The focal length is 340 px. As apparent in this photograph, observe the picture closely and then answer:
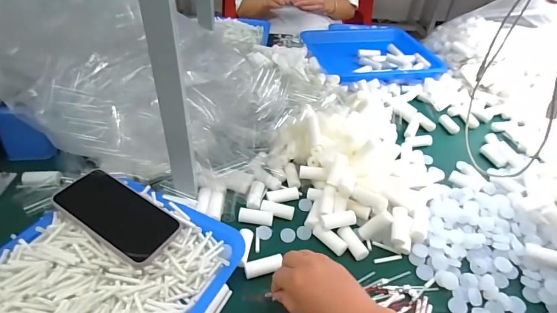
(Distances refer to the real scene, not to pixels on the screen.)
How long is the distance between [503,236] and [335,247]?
9.72 inches

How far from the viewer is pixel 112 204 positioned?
0.694 m

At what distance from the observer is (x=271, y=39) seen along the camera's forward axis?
3.429 feet

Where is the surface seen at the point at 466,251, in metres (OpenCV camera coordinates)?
(0.264, 0.133, 0.474)

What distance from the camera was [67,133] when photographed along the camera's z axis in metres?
0.482

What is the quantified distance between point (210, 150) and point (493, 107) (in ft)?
2.199

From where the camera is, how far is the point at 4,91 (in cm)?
49.8

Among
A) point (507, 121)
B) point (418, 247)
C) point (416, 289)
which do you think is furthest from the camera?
point (507, 121)

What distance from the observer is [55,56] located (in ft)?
1.610

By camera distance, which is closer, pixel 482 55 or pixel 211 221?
pixel 211 221

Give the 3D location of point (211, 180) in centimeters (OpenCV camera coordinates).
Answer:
(-10.3, 3.8, 51.9)

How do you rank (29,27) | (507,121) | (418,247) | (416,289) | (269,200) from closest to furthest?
1. (416,289)
2. (418,247)
3. (269,200)
4. (29,27)
5. (507,121)

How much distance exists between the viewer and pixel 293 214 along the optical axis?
516 mm

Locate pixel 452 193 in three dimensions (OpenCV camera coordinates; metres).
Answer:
(0.286, 0.060, 0.554)

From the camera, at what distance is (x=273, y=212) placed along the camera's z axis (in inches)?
20.16

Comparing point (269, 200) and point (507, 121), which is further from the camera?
point (507, 121)

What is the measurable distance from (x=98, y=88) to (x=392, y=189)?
462 mm

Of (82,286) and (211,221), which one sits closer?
(82,286)

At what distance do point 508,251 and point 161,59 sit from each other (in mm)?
524

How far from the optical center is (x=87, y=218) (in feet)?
2.164

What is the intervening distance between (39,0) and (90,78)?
0.237 meters

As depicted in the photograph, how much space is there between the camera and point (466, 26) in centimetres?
86.5

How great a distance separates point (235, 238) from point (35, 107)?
356mm
